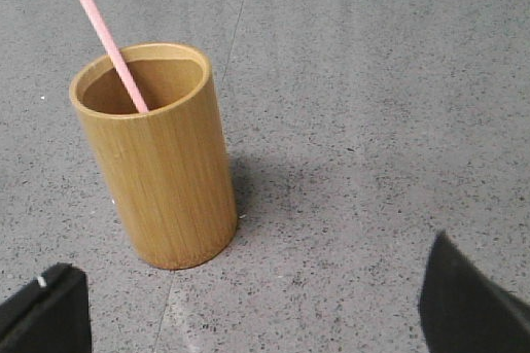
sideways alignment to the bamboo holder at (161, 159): 0.05 m to the left
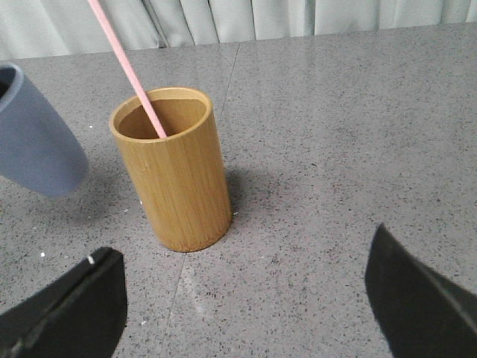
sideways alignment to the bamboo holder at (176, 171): 0.05 m to the left
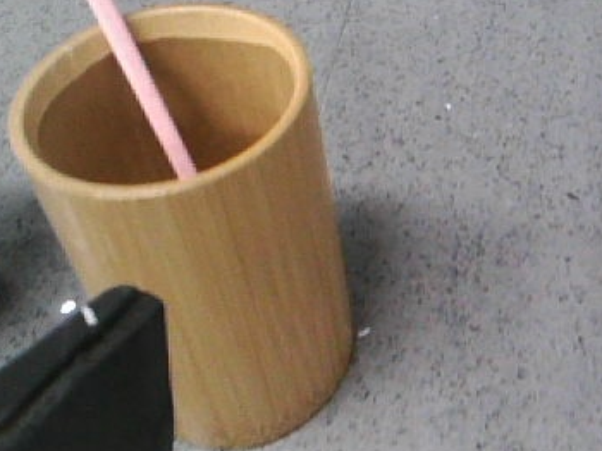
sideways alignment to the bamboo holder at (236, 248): 0.05 m to the left
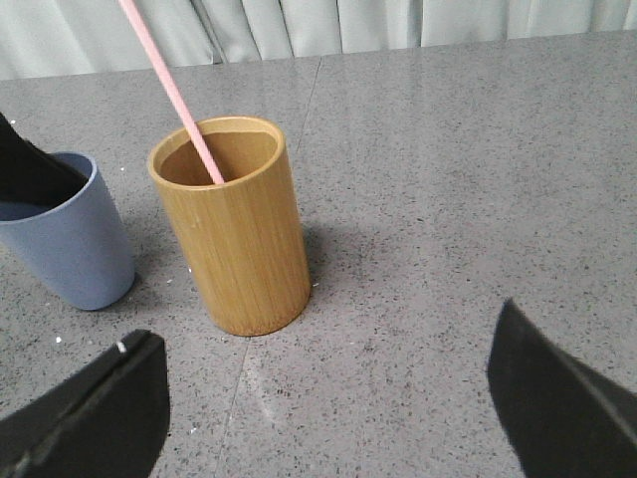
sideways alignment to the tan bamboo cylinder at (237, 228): 0.05 m to the left
